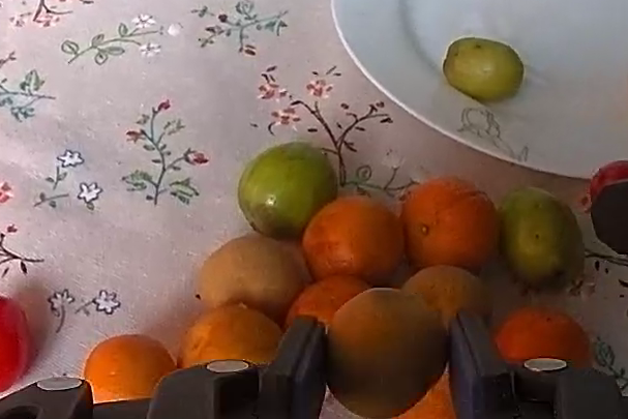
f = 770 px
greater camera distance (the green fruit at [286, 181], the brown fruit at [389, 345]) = The green fruit.
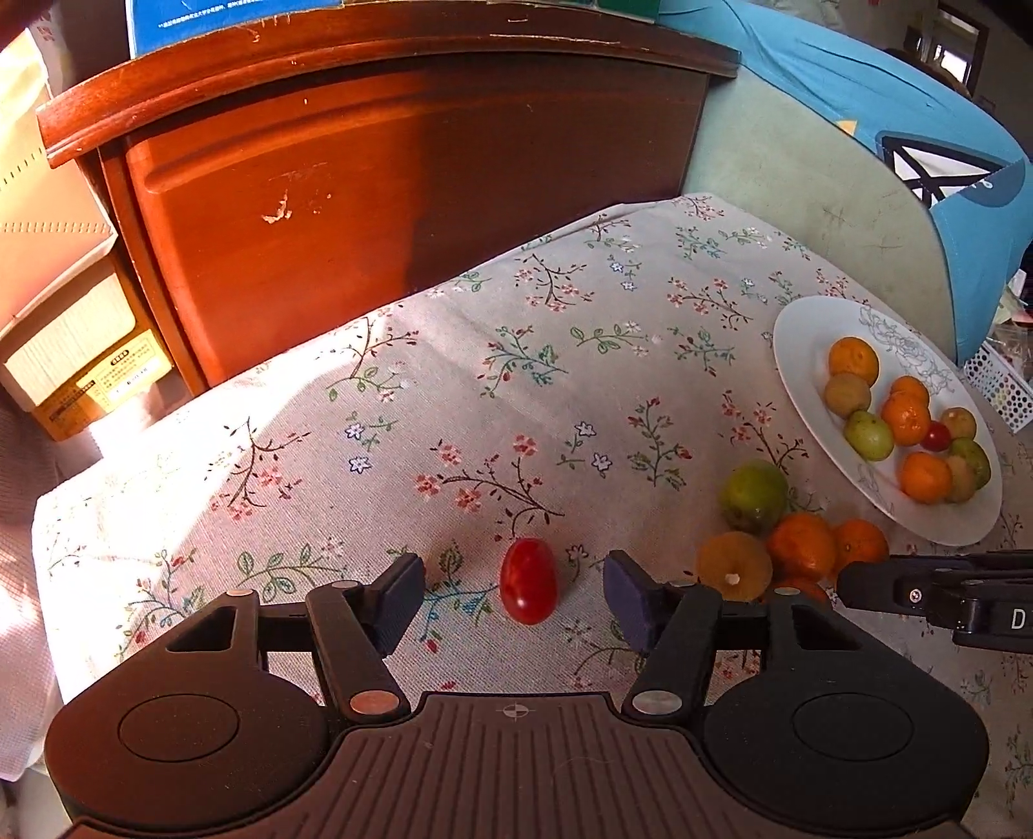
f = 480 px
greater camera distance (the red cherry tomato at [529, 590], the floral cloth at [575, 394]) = The floral cloth.
